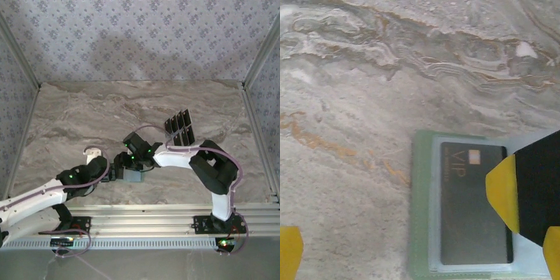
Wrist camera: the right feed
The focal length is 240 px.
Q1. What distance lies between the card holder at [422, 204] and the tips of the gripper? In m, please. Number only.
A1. 0.086

